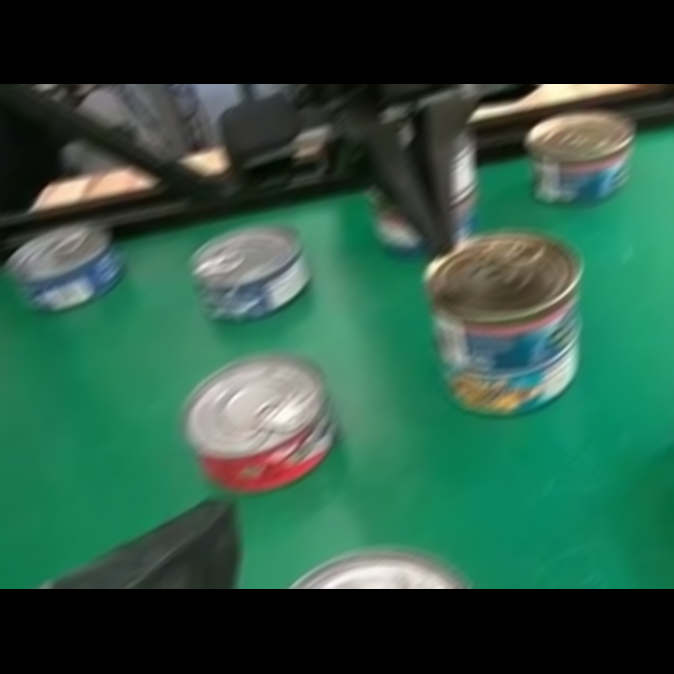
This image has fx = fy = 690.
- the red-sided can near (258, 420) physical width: 8 cm
